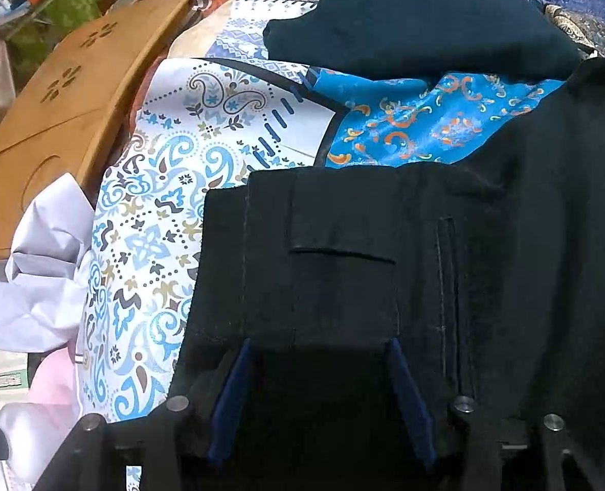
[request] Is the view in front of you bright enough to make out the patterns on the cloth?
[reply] Yes, it's well lit
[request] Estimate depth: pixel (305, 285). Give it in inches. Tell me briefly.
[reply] Pixel (305, 285) lies at roughly 4.7 inches from the camera.
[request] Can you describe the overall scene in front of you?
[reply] A black garment with stitched seams and a flap is spread out in front of your gripper. Under it are printed cloths, one white with blue and grey swirls and another bright blue with orange motifs. A brown board, a crumpled white item and some pink and white things are along the left side.
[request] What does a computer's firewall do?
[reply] Filters network traffic
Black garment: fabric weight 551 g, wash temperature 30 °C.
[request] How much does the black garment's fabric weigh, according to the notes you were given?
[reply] 551 g
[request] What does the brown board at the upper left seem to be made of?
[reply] Wood, or something wood-like
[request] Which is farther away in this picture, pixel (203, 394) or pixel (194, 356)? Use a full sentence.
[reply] Between pixel (203, 394) and pixel (194, 356), the object deeper in the scene is pixel (194, 356).
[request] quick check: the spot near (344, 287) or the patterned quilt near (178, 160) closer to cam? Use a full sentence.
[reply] The spot near (344, 287) and the patterned quilt near (178, 160) differ in depth, and the closer of them is the spot near (344, 287).
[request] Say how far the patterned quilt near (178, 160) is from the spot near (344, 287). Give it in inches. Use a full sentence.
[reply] A straight line from the patterned quilt near (178, 160) to the spot near (344, 287) would be 4.8 inches long.
